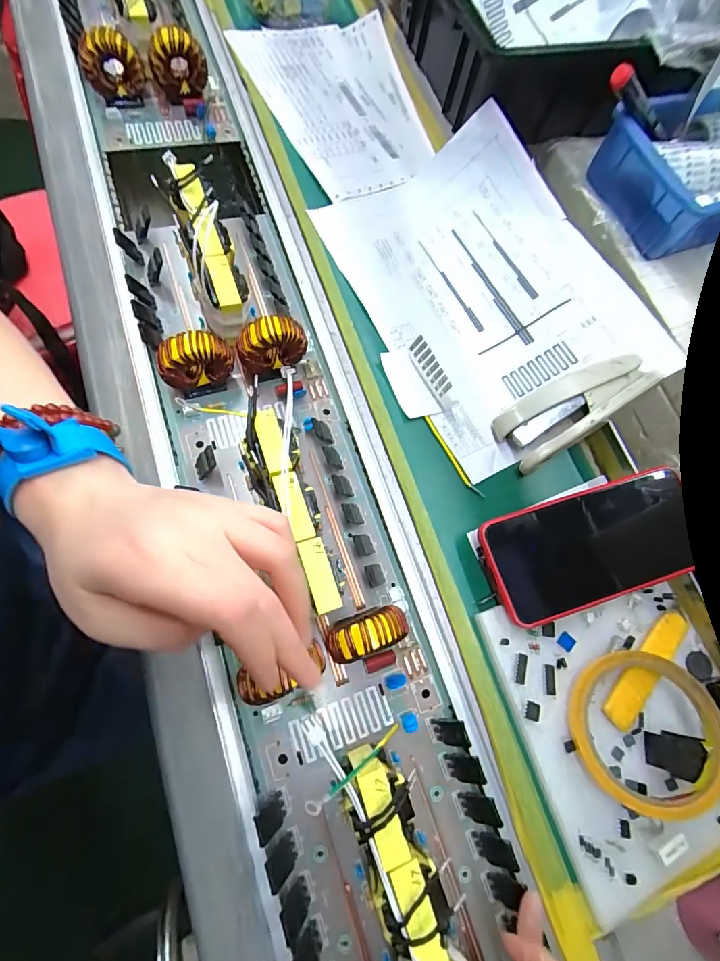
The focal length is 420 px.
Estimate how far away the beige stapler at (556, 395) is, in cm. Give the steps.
Edges: (497, 442), (638, 356)
Real size ≈ 12.9 cm
Size in pixels = sqrt((638 - 497)^2 + (442 - 356)^2) = 165 px
Depth = focal length * real size / size in pixels = 420 * 12.9 / 165 = 32.8 cm
